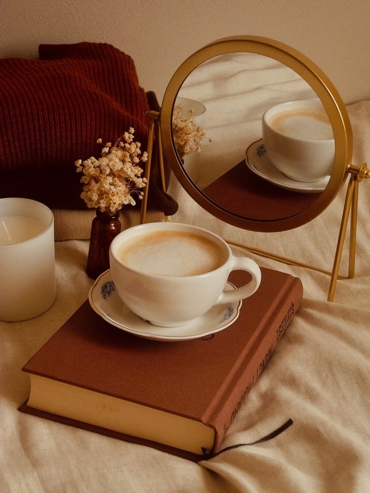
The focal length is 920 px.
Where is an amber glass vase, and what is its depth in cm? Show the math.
Location: (101, 242)
Endpoints: (92, 278), (109, 212)
Span in pixels = √((109 - 92)² + (278 - 212)²) = 68 px
Actual span ≈ 7.0 cm
Distance from the camera = focal length · actual span / span in pixels = 920 · 7.0 / 68 = 94.7 cm
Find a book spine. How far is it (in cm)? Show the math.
Location: (255, 359)
Endpoints: (212, 452), (299, 280)
Span in pixels = √((299 - 212)² + (452 - 280)²) = 193 px
Actual span ≈ 17.2 cm
Distance from the camera = focal length · actual span / span in pixels = 920 · 17.2 / 193 = 82.0 cm
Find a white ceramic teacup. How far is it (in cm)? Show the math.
Location: (175, 272)
Endpoints: (111, 265), (260, 280)
Span in pixels = √((260 - 111)² + (280 - 265)²) = 150 px
Actual span ≈ 13.1 cm
Distance from the camera = focal length · actual span / span in pixels = 920 · 13.1 / 150 = 80.3 cm
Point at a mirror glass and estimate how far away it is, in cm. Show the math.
Location: (236, 138)
Endpoints: (212, 43), (283, 228)
Span in pixels = √((283 - 212)² + (228 - 43)²) = 198 px
Actual span ≈ 19.8 cm
Distance from the camera = focal length · actual span / span in pixels = 920 · 19.8 / 198 = 92.0 cm
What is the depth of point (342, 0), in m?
1.174
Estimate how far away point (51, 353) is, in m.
0.792
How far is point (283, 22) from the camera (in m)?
1.166
